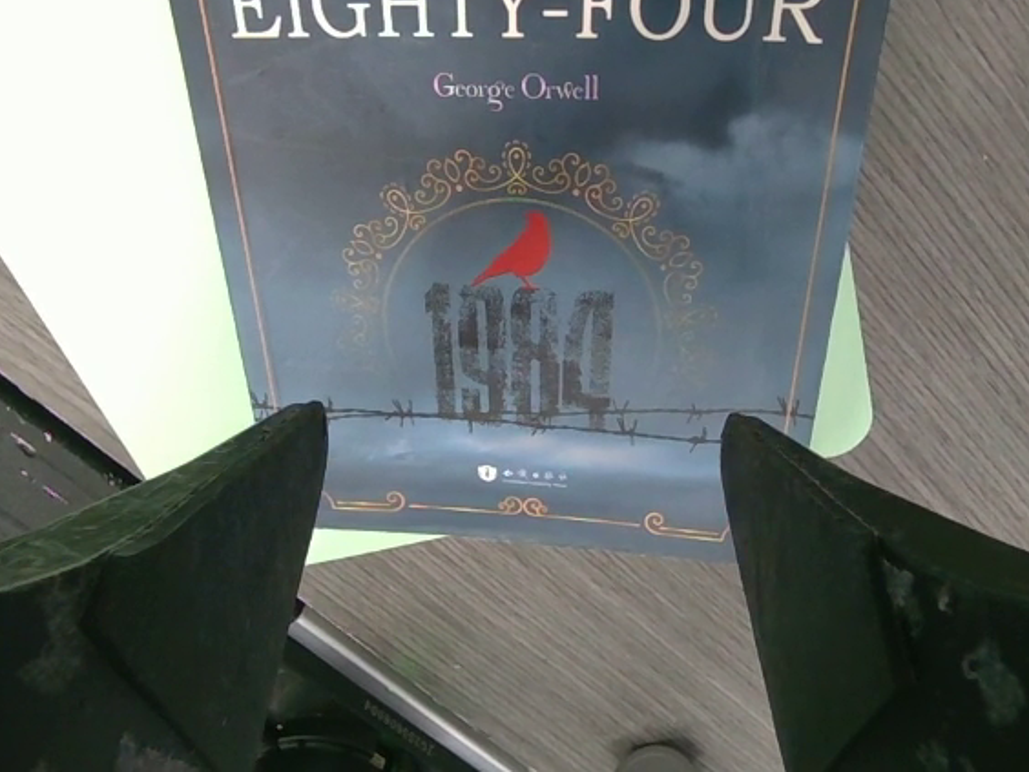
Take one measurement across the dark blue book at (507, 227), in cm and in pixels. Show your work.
Actual span ≈ 14.5 cm
Edges: (219, 227), (849, 227)
Span in pixels = 849 - 219 = 630 px
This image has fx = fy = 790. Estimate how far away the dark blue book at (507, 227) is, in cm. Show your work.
Depth = focal length · actual span / span in pixels = 790 · 14.5 / 630 = 18.2 cm
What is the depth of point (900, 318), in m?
0.208
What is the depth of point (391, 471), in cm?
21.7
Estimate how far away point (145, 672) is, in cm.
8.2
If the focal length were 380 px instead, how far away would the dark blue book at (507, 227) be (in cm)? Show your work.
Depth = focal length · actual span / span in pixels = 380 · 14.5 / 630 = 8.7 cm
